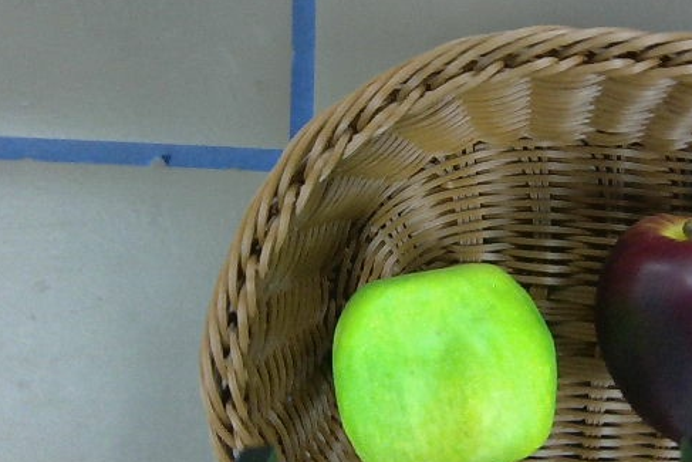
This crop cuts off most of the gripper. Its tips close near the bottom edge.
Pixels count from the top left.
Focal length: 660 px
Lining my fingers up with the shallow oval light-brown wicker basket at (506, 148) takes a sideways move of 0.021 m to the right.
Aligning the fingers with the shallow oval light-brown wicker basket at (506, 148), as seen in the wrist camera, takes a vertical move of 0.074 m up.
